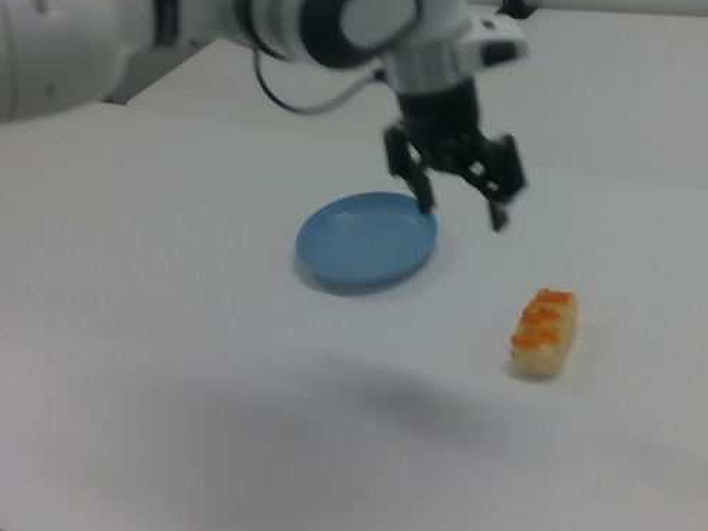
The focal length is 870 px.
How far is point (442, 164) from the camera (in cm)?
84.1
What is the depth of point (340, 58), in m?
0.677
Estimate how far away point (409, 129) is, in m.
0.804
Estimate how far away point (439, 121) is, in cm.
78.2
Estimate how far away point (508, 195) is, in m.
0.807
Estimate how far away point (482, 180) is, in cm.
82.0
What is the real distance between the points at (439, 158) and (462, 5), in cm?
15.7
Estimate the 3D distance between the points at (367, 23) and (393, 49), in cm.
7.9
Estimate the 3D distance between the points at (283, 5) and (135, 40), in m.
0.119
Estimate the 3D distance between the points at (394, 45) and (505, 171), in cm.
15.5
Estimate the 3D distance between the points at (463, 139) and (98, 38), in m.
0.364
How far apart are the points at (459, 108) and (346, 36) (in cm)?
15.8
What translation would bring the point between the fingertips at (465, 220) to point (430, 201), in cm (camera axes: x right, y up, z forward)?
-3.4, 1.9, 2.3
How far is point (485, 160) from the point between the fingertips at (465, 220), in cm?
7.9
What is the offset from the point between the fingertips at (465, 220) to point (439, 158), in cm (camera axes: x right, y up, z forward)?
-2.9, 6.1, -4.6
